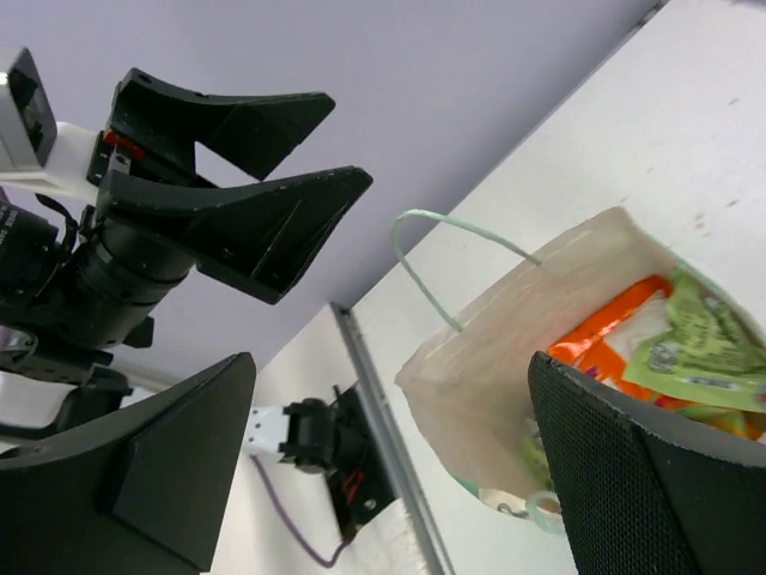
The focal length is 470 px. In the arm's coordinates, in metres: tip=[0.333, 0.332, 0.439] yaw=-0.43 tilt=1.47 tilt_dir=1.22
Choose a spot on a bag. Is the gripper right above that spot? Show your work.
Bag: pixel (463, 377)
Going straight down, the gripper lands at: (689, 507)
Error right in the image ≈ -0.101 m
Error up in the image ≈ 0.087 m
Image right, in the arm's axes = (cos(yaw), sin(yaw)) = (cos(-0.43), sin(-0.43)) = (0.909, -0.417)
Image up, in the arm's axes = (-sin(yaw), cos(yaw)) = (0.417, 0.909)
Move = error right · image right + error up · image up = -0.101 · (0.909, -0.417) + 0.087 · (0.417, 0.909) = (-0.056, 0.121) m
New position = tip + move = (0.333, 0.332) + (-0.056, 0.121) = (0.277, 0.453) m
Distance to move = √((-0.056)² + 0.121²) = 0.133 m
Lined up (within 0.02 m)? 0.133 ≥ 0.02, so no
